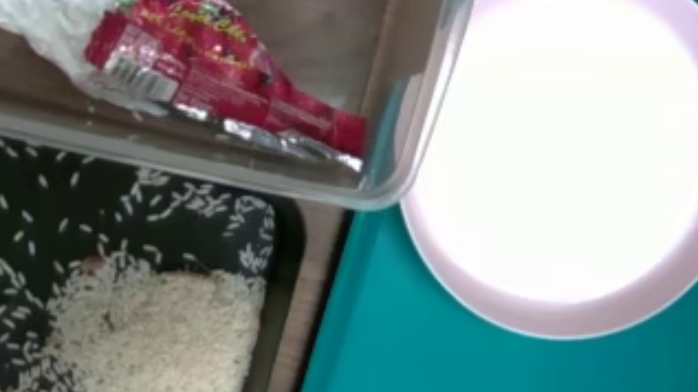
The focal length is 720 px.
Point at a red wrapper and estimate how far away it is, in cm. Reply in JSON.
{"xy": [179, 51], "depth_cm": 32.4}
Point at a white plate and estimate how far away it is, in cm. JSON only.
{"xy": [575, 201], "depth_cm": 37.6}
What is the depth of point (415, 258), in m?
0.374
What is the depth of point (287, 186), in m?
0.276
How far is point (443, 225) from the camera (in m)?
0.367
